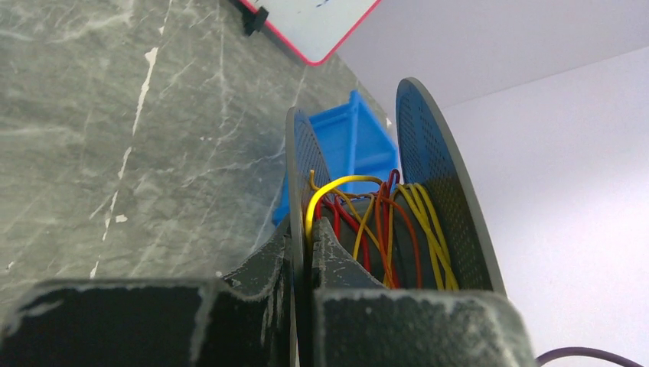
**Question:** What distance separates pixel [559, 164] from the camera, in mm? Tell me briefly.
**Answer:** The estimated depth of pixel [559, 164] from the camera is 677 mm.

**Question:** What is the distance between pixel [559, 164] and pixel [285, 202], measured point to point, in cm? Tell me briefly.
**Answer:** Measured point to point, pixel [559, 164] and pixel [285, 202] are 59.1 cm apart.

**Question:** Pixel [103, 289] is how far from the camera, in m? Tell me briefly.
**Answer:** Pixel [103, 289] sits 0.034 m from the camera.

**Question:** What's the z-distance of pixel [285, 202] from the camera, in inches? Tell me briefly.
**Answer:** The z-distance from the camera to pixel [285, 202] is 17.2 in.

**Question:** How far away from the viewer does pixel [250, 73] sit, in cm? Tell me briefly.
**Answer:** The distance between the lens and pixel [250, 73] is 44.7 cm.

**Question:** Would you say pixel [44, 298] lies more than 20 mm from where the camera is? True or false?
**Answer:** True.

